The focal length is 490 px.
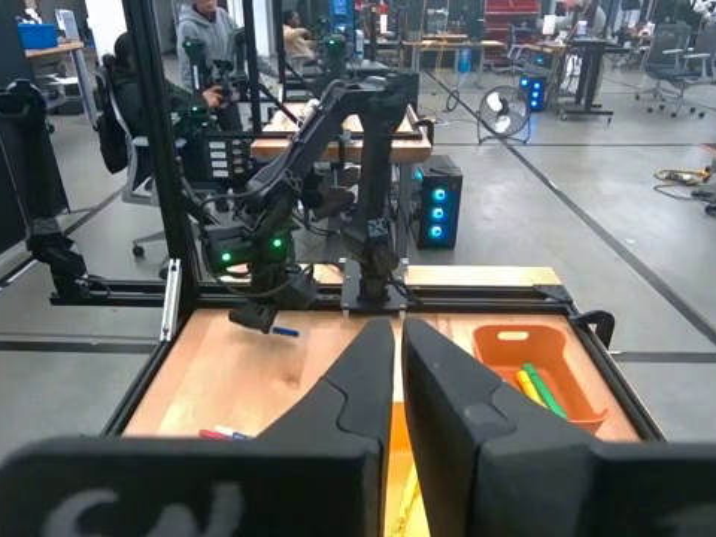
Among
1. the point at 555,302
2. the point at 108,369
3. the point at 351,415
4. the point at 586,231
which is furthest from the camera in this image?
the point at 586,231

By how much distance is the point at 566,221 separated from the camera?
3.187 meters

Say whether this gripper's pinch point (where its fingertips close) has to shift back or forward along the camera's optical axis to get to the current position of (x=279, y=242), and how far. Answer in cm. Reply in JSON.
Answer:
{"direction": "forward", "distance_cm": 65.8}

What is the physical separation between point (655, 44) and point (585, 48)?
33.01 inches

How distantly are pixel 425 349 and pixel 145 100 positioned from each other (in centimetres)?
76.4

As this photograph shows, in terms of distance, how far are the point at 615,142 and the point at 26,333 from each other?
16.737 feet

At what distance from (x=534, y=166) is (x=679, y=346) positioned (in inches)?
98.77

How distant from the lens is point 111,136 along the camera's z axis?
2.112m

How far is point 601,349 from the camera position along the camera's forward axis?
30.77 inches

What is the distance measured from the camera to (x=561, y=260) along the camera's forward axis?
270.0 centimetres

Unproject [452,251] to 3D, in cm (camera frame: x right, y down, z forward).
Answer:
(53.9, -9.8, 278.9)

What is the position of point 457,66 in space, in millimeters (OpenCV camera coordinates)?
(1055, -2156, 5182)

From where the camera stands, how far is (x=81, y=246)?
9.415 ft

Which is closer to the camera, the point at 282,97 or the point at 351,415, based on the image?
the point at 351,415

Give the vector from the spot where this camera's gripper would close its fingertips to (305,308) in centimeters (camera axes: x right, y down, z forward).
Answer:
(-10.4, 5.2, 76.1)

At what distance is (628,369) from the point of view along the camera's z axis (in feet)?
6.317

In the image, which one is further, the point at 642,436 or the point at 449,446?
the point at 642,436

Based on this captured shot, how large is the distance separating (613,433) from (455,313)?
12.56 inches

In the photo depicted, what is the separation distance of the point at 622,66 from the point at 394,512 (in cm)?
653.9

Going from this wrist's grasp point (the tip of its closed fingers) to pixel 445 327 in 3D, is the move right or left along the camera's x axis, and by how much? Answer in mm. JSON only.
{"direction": "right", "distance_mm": 144}

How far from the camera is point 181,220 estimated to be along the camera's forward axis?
2.670ft

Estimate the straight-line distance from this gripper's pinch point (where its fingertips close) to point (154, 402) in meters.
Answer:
0.683

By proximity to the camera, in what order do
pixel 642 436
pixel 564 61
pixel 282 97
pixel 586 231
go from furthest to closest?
pixel 564 61 → pixel 586 231 → pixel 282 97 → pixel 642 436

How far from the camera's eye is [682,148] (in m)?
4.727

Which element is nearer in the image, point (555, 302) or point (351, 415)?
point (351, 415)

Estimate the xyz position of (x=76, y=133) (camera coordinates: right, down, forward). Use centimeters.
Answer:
(-299.0, -143.4, 507.5)

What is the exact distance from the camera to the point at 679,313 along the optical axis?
7.402 feet
